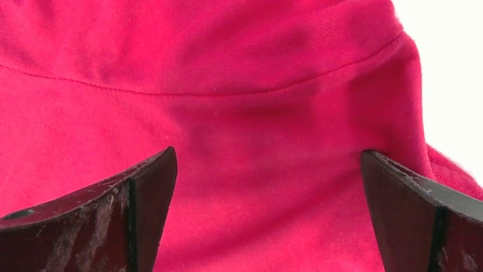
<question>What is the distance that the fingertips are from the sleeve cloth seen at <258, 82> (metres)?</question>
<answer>It measures 0.035m.</answer>
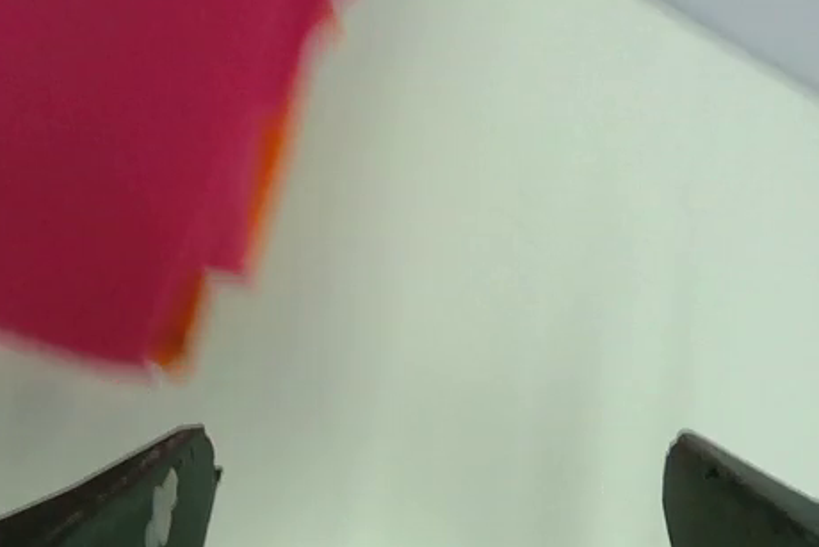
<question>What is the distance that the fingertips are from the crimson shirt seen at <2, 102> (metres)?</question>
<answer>It measures 0.178m.</answer>
